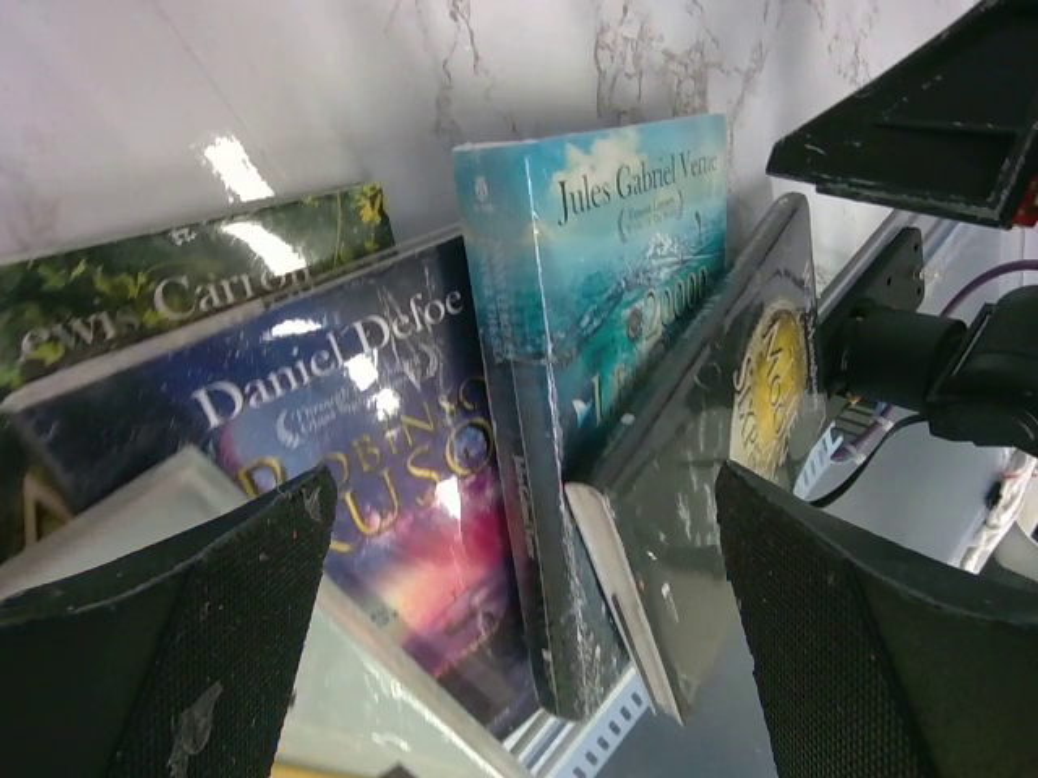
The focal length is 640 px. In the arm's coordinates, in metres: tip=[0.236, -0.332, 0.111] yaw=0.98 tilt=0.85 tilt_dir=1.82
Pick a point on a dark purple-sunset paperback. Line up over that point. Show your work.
Dark purple-sunset paperback: pixel (381, 470)
Where the gripper would land: (397, 404)
Gap right in the picture ≈ -0.006 m
Gap up in the picture ≈ -0.021 m
Picture right, in the arm's axes = (cos(yaw), sin(yaw)) = (cos(0.98), sin(0.98)) = (0.557, 0.830)
Picture up, in the arm's axes = (-sin(yaw), cos(yaw)) = (-0.830, 0.557)
Move = gap right * picture right + gap up * picture up = -0.006 * (0.557, 0.830) + (-0.021) * (-0.830, 0.557) = (0.014, -0.017) m
New position = tip + move = (0.236, -0.332) + (0.014, -0.017) = (0.250, -0.349) m
Length of the move = sqrt(0.014^2 + (-0.017)^2) = 0.022 m
Lined up already (within 0.02 m)? 0.022 >= 0.02, so no
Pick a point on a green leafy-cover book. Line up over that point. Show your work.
Green leafy-cover book: pixel (197, 284)
Where the gripper would land: (397, 404)
Gap right in the picture ≈ -0.049 m
Gap up in the picture ≈ 0.041 m
Picture right, in the arm's axes = (cos(yaw), sin(yaw)) = (cos(0.98), sin(0.98)) = (0.557, 0.830)
Picture up, in the arm's axes = (-sin(yaw), cos(yaw)) = (-0.830, 0.557)
Move = gap right * picture right + gap up * picture up = -0.049 * (0.557, 0.830) + 0.041 * (-0.830, 0.557) = (-0.061, -0.018) m
New position = tip + move = (0.236, -0.332) + (-0.061, -0.018) = (0.175, -0.350) m
Length of the move = sqrt((-0.061)^2 + (-0.018)^2) = 0.064 m
Lined up already (within 0.02 m)? 0.064 >= 0.02, so no
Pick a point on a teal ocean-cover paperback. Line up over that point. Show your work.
Teal ocean-cover paperback: pixel (625, 324)
Where the gripper would land: (397, 404)
Gap right in the picture ≈ 0.081 m
Gap up in the picture ≈ 0.019 m
Picture right, in the arm's axes = (cos(yaw), sin(yaw)) = (cos(0.98), sin(0.98)) = (0.557, 0.830)
Picture up, in the arm's axes = (-sin(yaw), cos(yaw)) = (-0.830, 0.557)
Move = gap right * picture right + gap up * picture up = 0.081 * (0.557, 0.830) + 0.019 * (-0.830, 0.557) = (0.029, 0.078) m
New position = tip + move = (0.236, -0.332) + (0.029, 0.078) = (0.265, -0.254) m
Length of the move = sqrt(0.029^2 + 0.078^2) = 0.083 m
Lined up already (within 0.02 m)? 0.083 >= 0.02, so no
